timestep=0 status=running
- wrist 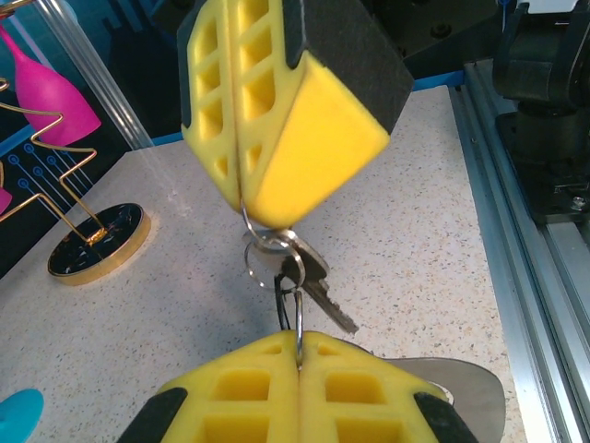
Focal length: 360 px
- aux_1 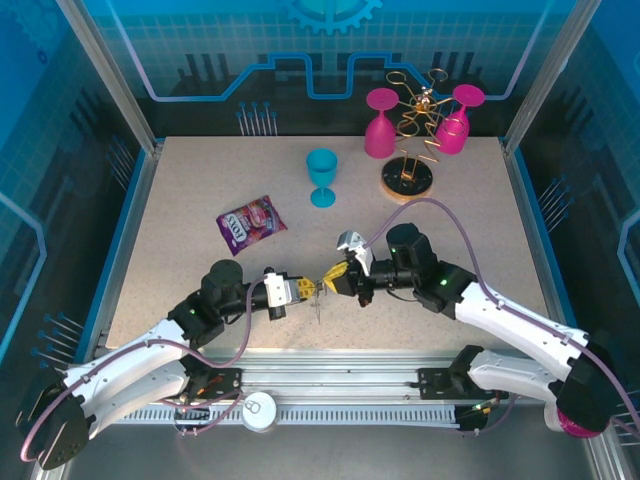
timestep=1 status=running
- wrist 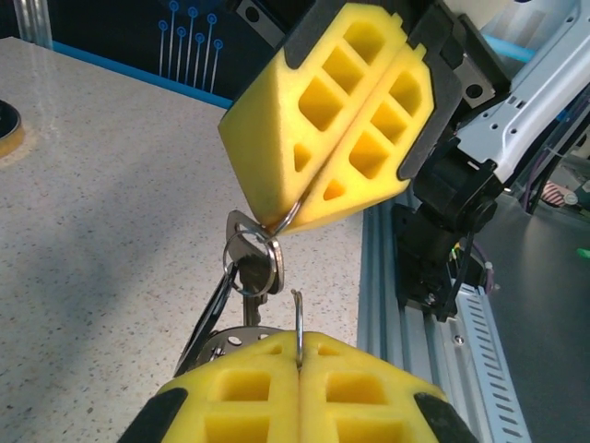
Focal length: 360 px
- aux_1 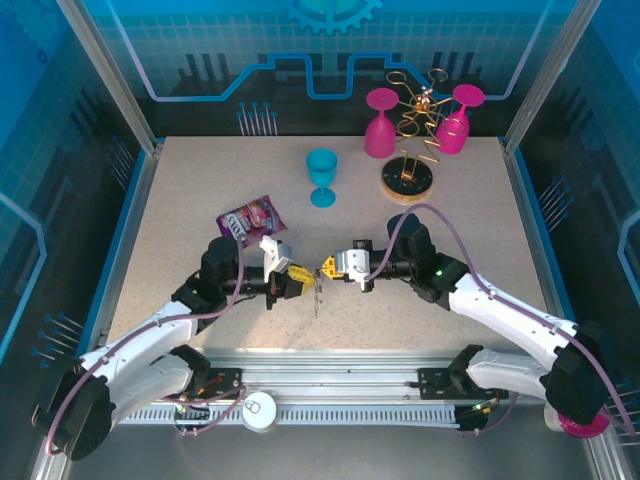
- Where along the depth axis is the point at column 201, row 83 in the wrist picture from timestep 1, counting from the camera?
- Around 725 millimeters.
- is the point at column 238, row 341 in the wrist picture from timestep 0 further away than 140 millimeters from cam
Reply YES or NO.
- YES.
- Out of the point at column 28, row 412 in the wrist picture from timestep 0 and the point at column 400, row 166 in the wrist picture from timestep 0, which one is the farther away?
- The point at column 400, row 166 in the wrist picture from timestep 0.
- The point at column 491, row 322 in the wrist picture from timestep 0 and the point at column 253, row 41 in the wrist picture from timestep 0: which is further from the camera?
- The point at column 491, row 322 in the wrist picture from timestep 0.
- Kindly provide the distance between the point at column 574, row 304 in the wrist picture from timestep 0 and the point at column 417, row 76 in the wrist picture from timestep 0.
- Around 509 millimeters.
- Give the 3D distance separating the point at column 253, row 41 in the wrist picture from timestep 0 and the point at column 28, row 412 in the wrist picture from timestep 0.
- Around 434 millimeters.
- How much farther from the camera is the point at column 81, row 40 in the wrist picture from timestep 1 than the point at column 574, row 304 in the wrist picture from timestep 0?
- 454 millimeters.
